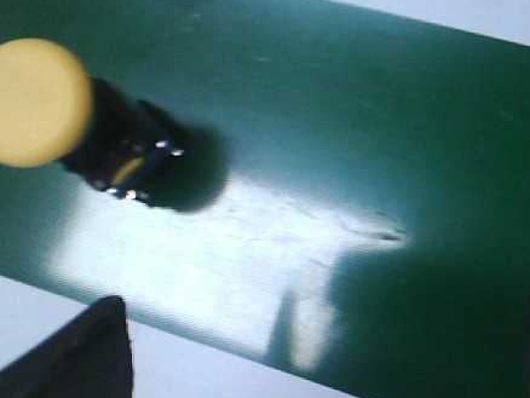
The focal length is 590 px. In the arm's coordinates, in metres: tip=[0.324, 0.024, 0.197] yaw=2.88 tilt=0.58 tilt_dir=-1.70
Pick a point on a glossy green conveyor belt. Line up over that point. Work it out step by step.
Glossy green conveyor belt: pixel (392, 173)
Going straight down, the gripper lands at: (364, 322)
Error right in the image ~ 0.013 m
Error up in the image ~ 0.055 m
Image right, in the arm's axes = (cos(yaw), sin(yaw)) = (cos(2.88), sin(2.88)) = (-0.966, 0.259)
Image up, in the arm's axes = (-sin(yaw), cos(yaw)) = (-0.259, -0.966)
Move = error right * image right + error up * image up = 0.013 * (-0.966, 0.259) + 0.055 * (-0.259, -0.966) = (-0.027, -0.050) m
Goal = tip + move = (0.324, 0.024) + (-0.027, -0.050) = (0.297, -0.026) m
Length of the move = sqrt((-0.027)**2 + (-0.050)**2) = 0.057 m
Lined up already (within 0.02 m)? 0.057 >= 0.02, so no
